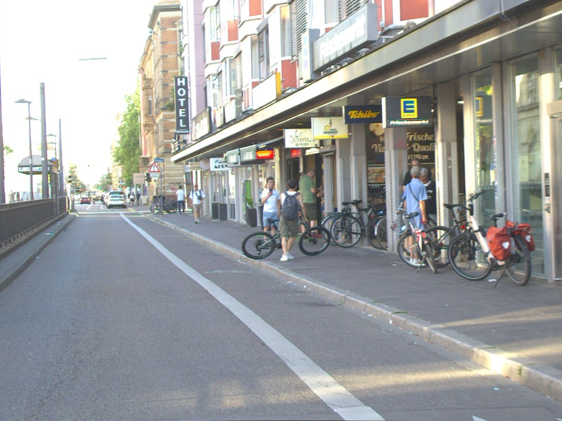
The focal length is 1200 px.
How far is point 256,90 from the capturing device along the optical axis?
4170 centimetres

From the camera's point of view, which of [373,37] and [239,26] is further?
[239,26]

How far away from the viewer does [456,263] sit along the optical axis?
1625cm

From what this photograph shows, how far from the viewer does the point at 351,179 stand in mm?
28399

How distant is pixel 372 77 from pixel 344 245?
7859mm

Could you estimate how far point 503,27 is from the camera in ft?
46.1

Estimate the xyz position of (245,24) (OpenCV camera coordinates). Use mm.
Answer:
(-1388, -7196, 46884)

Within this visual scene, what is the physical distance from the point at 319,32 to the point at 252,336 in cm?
1758

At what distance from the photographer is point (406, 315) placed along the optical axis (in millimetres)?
13388

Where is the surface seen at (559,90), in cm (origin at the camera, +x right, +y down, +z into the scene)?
(348, -149, 1499)

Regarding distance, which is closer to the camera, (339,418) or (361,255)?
(339,418)

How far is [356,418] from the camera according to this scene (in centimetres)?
819

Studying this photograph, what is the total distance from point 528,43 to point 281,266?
9.62 m

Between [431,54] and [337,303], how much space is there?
383cm

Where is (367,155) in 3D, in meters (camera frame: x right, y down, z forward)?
(1.93, -1.21, 26.75)

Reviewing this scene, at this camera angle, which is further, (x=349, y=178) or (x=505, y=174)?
(x=349, y=178)

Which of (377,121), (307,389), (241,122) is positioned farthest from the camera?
(241,122)

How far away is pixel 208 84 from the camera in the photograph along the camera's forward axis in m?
59.9

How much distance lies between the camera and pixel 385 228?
23.9 meters

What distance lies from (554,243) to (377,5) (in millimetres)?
9778

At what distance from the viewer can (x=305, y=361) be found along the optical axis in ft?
35.1

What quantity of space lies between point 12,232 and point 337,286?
35.0 feet

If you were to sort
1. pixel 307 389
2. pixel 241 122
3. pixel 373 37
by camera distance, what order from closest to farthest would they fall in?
pixel 307 389 → pixel 373 37 → pixel 241 122
